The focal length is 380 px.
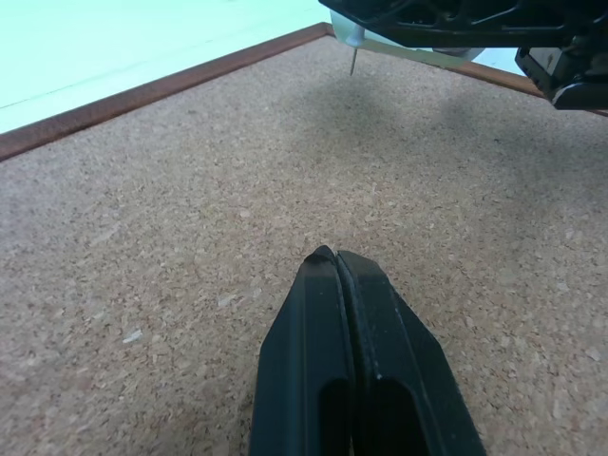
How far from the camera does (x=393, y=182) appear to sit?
0.478 feet

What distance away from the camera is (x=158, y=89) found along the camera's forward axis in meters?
0.194

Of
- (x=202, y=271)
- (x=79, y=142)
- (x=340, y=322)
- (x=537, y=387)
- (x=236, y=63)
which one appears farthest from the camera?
(x=236, y=63)

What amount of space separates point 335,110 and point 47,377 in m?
0.157

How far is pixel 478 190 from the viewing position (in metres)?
0.144

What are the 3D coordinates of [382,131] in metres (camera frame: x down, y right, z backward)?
(-0.046, 0.036, -0.173)

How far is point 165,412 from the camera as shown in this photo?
0.084 m

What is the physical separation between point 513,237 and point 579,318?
0.032 meters

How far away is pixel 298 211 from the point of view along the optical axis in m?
0.132

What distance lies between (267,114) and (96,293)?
4.48 inches

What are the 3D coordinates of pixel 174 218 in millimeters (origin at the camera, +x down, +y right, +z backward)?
(-5, -45, -128)

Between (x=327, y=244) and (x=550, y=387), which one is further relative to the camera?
(x=327, y=244)

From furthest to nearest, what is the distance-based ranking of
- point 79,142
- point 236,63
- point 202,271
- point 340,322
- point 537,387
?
1. point 236,63
2. point 79,142
3. point 202,271
4. point 537,387
5. point 340,322

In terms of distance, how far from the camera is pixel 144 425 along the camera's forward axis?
3.23 inches

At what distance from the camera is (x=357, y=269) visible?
8.8cm

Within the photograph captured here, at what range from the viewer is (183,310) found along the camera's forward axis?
0.103m

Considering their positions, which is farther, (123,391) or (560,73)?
(560,73)

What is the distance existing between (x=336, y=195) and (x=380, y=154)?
0.035 meters

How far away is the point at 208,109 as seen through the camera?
183 millimetres

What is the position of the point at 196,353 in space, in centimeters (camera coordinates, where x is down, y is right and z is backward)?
(3.1, -2.7, -9.4)

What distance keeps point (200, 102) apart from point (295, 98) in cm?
4.8

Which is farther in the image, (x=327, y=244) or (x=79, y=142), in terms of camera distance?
(x=79, y=142)

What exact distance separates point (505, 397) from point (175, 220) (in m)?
0.108
